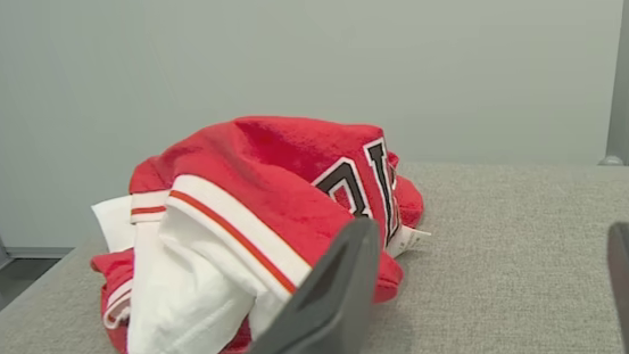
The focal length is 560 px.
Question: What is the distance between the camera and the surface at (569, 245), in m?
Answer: Looking through the camera, the surface at (569, 245) is about 0.320 m away.

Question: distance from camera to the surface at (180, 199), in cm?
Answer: The depth of the surface at (180, 199) is 29.3 cm.

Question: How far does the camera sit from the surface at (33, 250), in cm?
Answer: In this image, the depth of the surface at (33, 250) is roughly 103.9 cm.

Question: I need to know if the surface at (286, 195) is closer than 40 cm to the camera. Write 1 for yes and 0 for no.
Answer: 1

